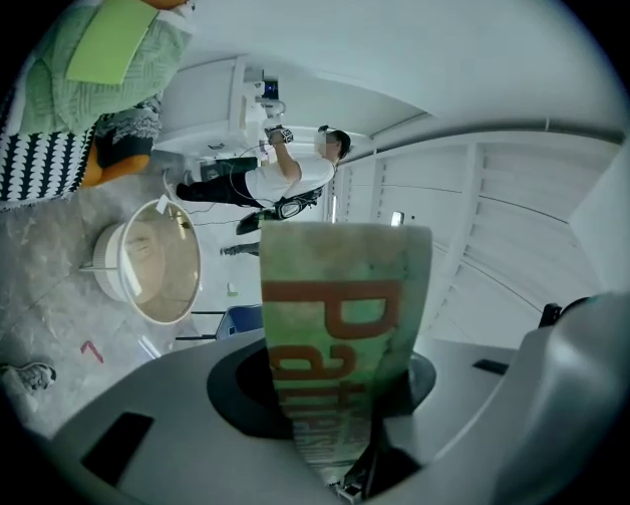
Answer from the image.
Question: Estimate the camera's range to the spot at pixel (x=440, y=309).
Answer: 1598 millimetres

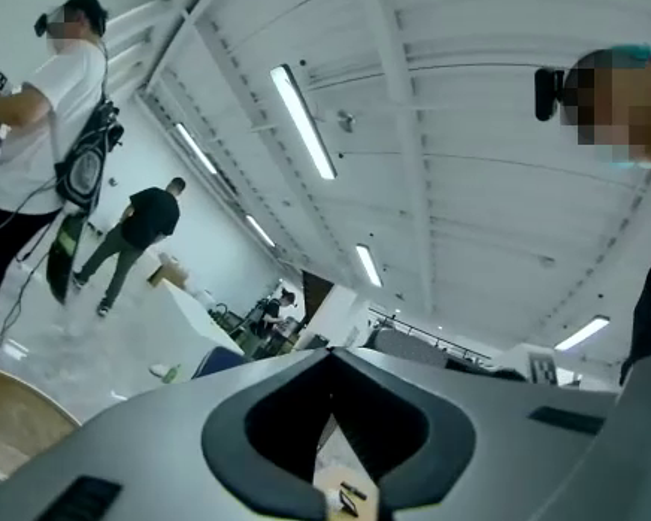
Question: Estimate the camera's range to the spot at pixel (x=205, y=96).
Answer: 2652 millimetres

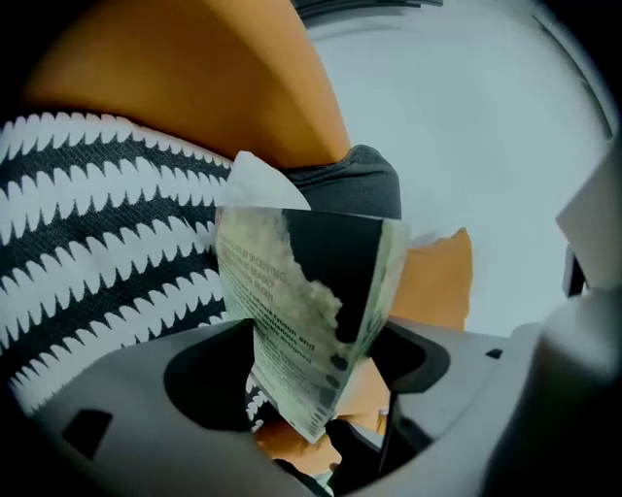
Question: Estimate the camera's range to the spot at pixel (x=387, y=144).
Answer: 365 millimetres

